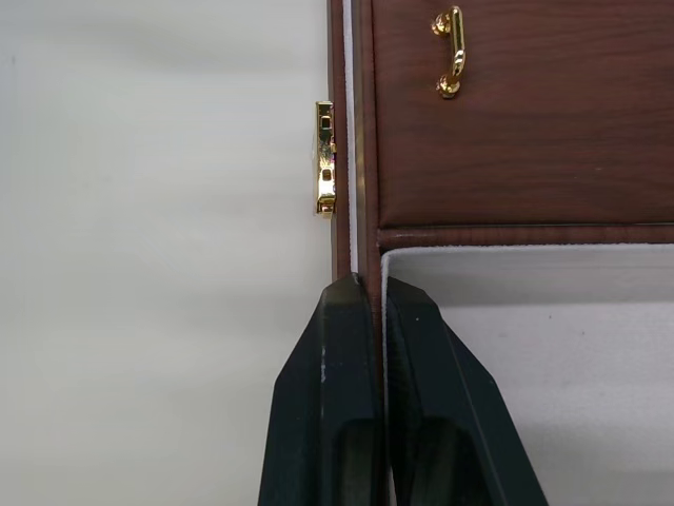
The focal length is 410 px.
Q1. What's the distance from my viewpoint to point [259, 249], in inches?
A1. Estimated at 7 inches.

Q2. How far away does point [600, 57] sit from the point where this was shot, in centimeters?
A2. The camera is 9 centimeters from point [600, 57].

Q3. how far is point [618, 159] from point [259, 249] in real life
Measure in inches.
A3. I'd say 5 inches.

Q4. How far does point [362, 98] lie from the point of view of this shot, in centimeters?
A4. I'd estimate 8 centimeters.

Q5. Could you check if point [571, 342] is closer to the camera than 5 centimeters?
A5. nope

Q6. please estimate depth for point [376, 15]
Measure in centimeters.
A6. 9 centimeters or so.

